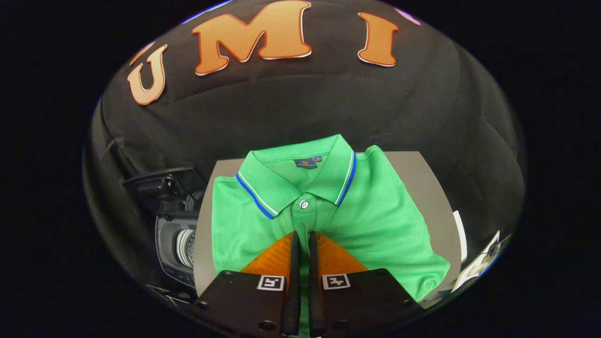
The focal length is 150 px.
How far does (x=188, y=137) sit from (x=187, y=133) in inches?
1.11

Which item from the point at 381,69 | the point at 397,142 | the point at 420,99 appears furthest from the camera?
the point at 397,142

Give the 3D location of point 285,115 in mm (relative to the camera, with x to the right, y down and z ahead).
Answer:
(-71, -239, 524)

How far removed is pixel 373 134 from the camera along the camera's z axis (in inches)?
24.45

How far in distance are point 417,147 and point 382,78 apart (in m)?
0.54

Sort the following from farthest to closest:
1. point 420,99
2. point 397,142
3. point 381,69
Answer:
point 397,142 → point 420,99 → point 381,69

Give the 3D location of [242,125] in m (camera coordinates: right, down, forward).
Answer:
(-0.242, -0.207, 0.534)

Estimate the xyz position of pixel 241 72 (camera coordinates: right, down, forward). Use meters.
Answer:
(-0.202, -0.366, 0.347)

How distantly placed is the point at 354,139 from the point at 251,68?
0.54 meters

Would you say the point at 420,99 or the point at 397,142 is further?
the point at 397,142

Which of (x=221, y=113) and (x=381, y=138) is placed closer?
(x=221, y=113)

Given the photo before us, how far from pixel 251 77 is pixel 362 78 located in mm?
378

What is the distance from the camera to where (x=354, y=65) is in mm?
360

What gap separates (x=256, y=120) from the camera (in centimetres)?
52.5

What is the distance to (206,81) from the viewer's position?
1.103 ft

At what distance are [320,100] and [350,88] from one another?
0.410 ft

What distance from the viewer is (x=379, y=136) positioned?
630 mm

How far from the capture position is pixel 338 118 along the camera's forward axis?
549 mm

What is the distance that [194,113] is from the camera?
0.43m

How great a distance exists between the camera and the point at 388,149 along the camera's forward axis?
70.4 centimetres

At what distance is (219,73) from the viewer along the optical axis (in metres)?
0.33

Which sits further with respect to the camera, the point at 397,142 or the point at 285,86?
the point at 397,142

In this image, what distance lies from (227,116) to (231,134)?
3.90 inches
